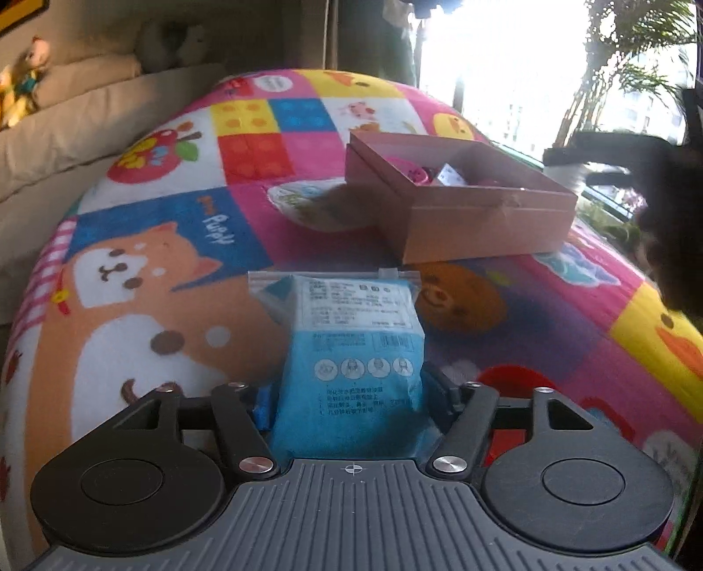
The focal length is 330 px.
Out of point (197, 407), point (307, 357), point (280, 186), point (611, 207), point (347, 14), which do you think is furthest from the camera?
point (611, 207)

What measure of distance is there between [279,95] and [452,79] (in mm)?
2667

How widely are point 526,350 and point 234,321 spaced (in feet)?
0.625

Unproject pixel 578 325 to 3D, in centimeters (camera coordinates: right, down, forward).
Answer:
(17.9, 2.8, 21.3)

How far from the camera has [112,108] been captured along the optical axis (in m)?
0.770

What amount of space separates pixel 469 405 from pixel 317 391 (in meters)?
0.050

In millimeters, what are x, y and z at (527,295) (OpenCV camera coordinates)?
(144, 5, 241)

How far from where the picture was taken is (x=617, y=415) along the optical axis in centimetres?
14.4

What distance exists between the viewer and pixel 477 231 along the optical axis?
0.843ft

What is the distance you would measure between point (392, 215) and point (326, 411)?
7.74 inches

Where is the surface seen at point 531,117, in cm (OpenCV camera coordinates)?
(135.9, -129.9, 196.0)

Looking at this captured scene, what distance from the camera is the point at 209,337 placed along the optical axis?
0.185 metres

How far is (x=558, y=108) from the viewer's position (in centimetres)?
168.6

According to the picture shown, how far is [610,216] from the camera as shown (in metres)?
1.330

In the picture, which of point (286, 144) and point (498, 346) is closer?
point (498, 346)

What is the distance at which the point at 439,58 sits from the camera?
7.961 feet

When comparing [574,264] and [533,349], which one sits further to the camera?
[574,264]

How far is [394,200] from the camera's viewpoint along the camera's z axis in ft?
0.849

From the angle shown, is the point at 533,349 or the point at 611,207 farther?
the point at 611,207

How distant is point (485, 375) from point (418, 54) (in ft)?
11.674

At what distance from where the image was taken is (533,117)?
76.30 inches

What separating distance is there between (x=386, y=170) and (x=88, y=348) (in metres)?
0.261

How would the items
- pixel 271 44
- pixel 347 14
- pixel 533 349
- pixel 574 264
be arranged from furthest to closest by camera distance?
pixel 271 44 > pixel 347 14 > pixel 574 264 > pixel 533 349
